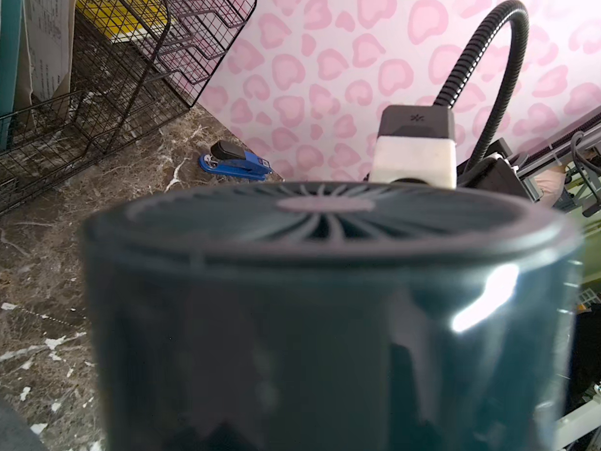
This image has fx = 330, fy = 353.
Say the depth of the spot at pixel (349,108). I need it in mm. 703 millimeters
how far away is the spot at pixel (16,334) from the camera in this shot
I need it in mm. 362 millimeters
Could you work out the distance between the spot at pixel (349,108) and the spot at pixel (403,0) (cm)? 20.9 centimeters
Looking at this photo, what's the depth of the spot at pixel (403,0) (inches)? 22.2 inches
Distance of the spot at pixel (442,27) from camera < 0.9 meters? yes
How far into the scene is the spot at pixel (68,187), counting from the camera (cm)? 45.8 centimeters
